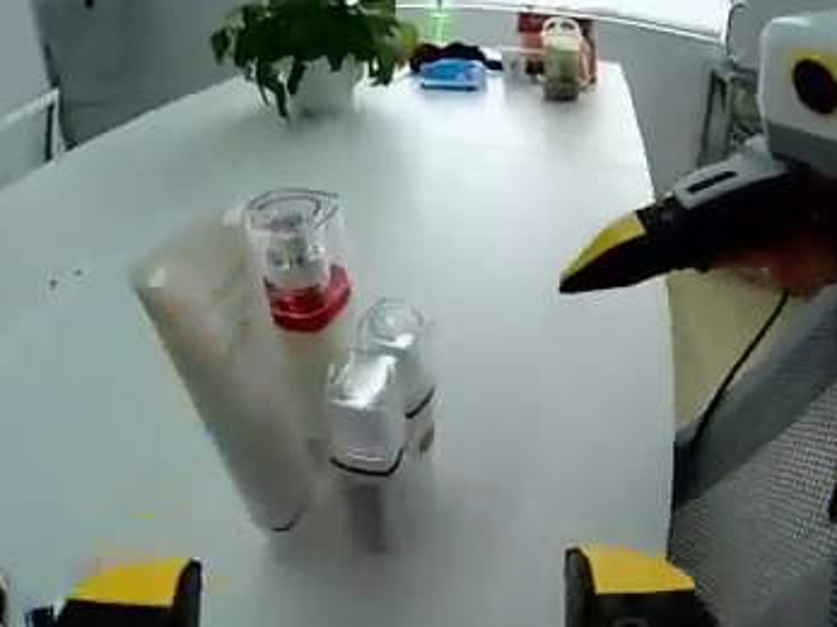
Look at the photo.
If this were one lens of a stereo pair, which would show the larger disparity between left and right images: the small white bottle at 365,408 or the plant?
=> The small white bottle.
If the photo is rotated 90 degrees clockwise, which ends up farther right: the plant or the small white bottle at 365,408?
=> The plant.
